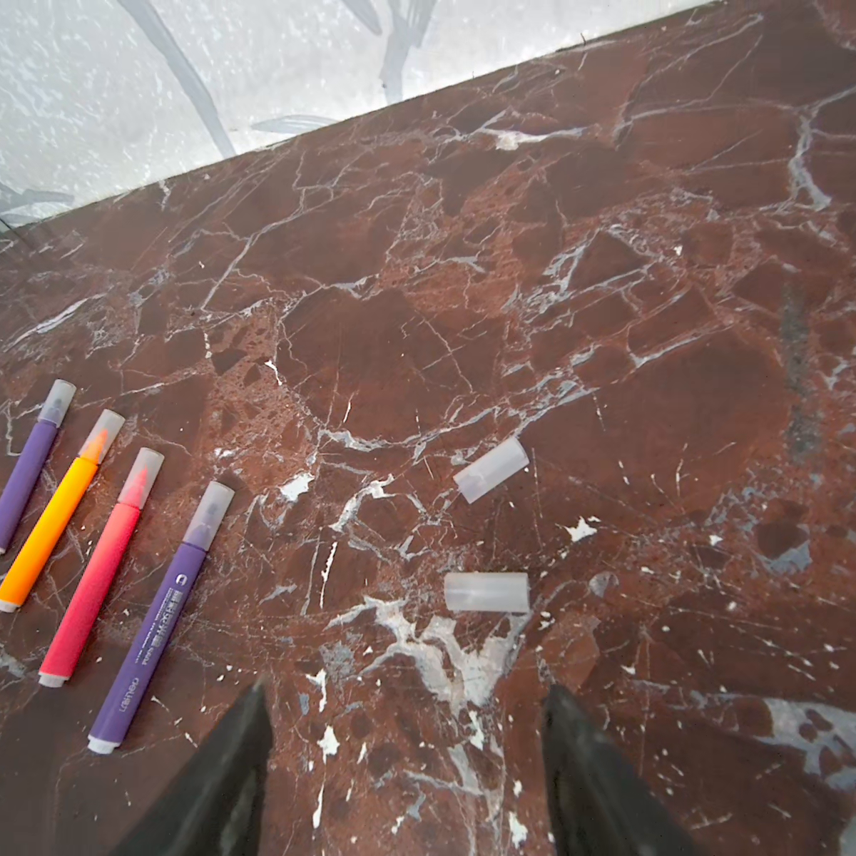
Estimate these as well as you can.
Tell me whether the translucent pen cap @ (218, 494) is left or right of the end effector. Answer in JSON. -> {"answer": "left"}
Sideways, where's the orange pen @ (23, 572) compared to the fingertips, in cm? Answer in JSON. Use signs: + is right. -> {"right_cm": -24.4}
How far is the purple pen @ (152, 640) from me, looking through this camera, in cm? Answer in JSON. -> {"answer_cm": 25.3}
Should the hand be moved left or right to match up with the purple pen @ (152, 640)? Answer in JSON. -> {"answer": "left"}
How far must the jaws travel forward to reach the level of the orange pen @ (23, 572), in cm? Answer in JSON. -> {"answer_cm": 17.4}
